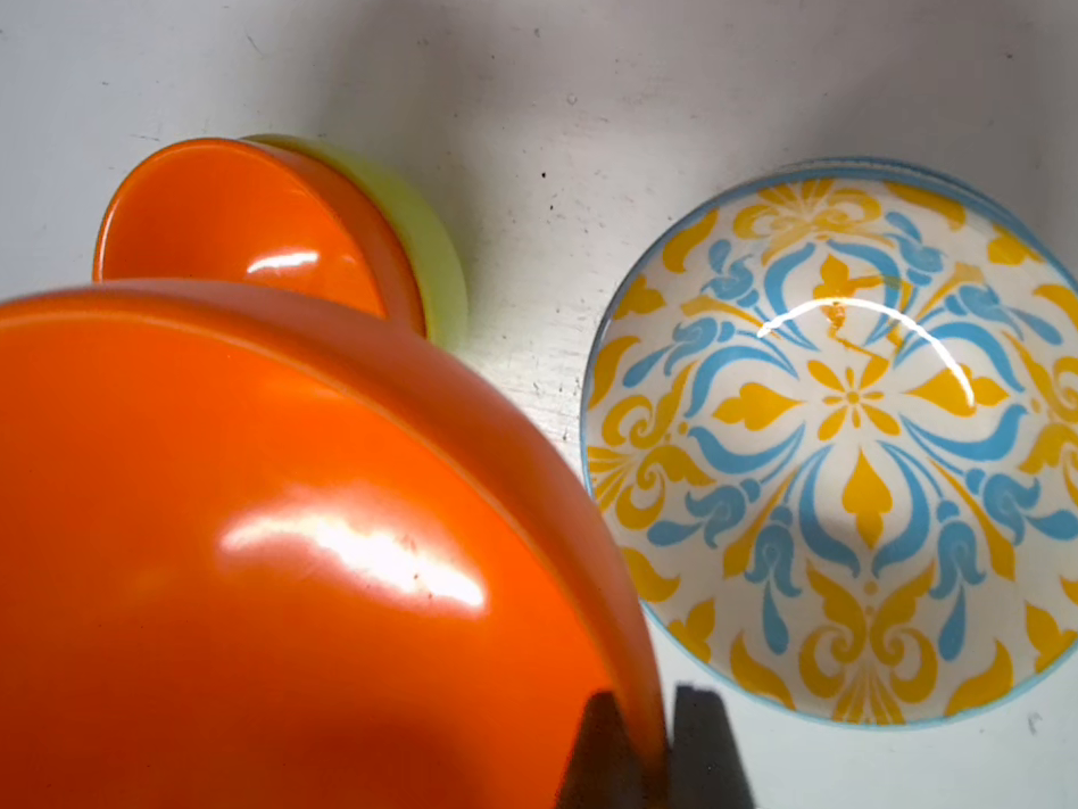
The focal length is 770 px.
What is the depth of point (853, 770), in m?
0.29
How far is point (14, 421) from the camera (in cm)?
9.2
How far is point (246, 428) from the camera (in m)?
0.11
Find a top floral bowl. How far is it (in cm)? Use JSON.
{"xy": [863, 417], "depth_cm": 21.0}
